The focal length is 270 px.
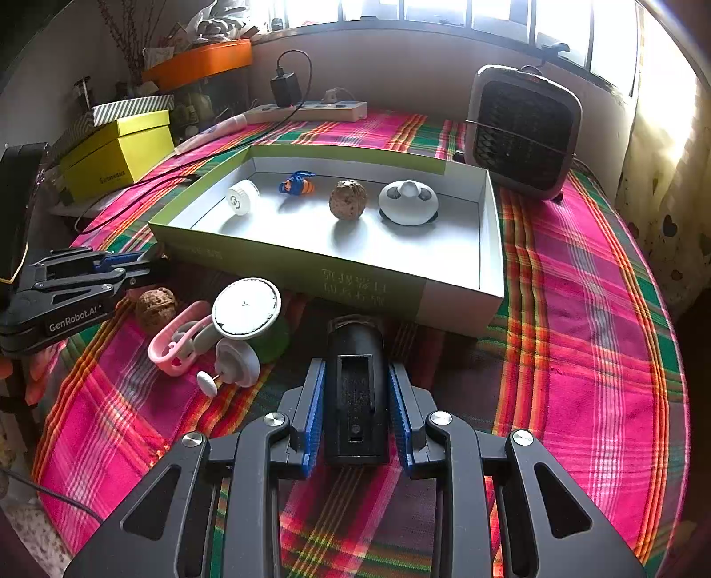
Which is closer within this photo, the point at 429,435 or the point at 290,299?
the point at 429,435

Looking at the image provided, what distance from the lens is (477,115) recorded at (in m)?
0.21

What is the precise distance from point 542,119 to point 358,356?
264mm

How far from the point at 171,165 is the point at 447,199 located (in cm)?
42.6

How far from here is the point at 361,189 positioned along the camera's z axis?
0.19 metres

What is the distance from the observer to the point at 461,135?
36.3 cm

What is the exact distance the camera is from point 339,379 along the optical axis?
10.5 cm

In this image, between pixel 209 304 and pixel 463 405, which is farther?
pixel 209 304

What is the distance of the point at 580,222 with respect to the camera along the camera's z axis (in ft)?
0.71

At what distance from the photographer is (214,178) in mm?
217

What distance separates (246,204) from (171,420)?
0.17m

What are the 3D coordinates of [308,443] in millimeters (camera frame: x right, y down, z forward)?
(-13, 43, 72)

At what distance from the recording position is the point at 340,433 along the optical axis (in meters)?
0.09

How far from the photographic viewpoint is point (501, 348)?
0.434 feet

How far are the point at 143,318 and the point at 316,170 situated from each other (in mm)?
203

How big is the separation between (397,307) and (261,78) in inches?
27.77

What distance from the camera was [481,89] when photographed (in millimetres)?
185

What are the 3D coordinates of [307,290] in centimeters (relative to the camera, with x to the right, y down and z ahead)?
(-2.6, -0.4, 15.3)

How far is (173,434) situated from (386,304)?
0.433 ft

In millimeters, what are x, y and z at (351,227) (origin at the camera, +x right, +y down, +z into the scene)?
(-1, -52, 197)

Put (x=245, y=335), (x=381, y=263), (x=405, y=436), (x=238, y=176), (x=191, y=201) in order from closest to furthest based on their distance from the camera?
(x=405, y=436), (x=245, y=335), (x=381, y=263), (x=191, y=201), (x=238, y=176)

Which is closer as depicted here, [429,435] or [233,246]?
[429,435]

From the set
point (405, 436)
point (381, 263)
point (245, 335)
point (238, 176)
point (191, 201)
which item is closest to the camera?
point (405, 436)
